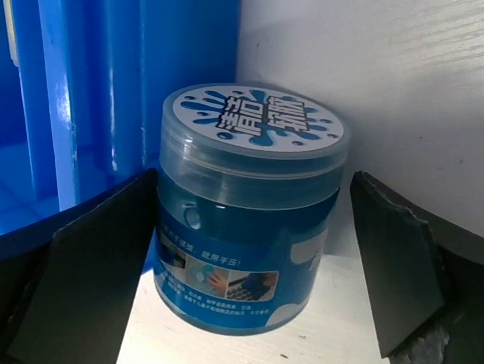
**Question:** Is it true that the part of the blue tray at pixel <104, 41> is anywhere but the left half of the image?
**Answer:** no

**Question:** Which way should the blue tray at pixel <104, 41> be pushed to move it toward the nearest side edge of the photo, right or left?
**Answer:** left

